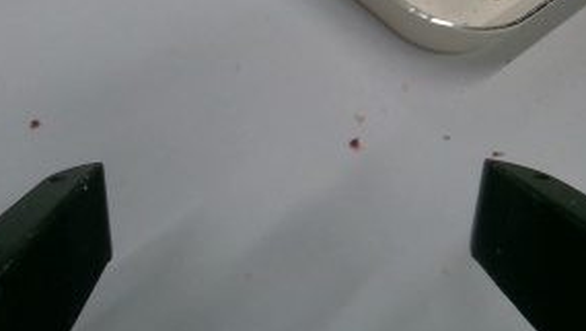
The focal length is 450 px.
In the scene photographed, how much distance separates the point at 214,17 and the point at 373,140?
0.075m

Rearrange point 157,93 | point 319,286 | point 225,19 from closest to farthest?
point 319,286, point 157,93, point 225,19

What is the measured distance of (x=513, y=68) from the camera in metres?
0.173

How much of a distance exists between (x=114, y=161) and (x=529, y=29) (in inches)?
6.51

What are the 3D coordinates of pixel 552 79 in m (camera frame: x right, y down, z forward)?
(0.094, -0.032, 0.173)

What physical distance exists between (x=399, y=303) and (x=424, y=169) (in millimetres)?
44

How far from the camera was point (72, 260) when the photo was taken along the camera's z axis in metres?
0.076

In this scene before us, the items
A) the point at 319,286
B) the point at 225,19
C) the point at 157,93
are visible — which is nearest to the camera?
the point at 319,286

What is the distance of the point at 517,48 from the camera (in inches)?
7.05

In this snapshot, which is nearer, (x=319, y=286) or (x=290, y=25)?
(x=319, y=286)

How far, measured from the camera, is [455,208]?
5.54 inches

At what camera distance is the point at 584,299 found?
0.074m

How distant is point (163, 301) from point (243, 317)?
0.070 feet

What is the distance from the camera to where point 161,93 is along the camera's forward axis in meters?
0.145

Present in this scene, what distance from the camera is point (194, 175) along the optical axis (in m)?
0.133

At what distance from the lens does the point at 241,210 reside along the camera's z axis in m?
0.129

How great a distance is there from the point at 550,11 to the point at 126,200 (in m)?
0.182

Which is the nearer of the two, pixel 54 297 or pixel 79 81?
pixel 54 297

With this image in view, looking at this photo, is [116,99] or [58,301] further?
[116,99]

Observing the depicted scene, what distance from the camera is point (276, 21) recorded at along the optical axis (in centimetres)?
16.8

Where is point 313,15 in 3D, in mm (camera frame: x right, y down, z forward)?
(7, -58, 172)

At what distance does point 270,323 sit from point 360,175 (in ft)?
0.173

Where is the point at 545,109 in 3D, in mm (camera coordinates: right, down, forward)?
(88, -20, 166)
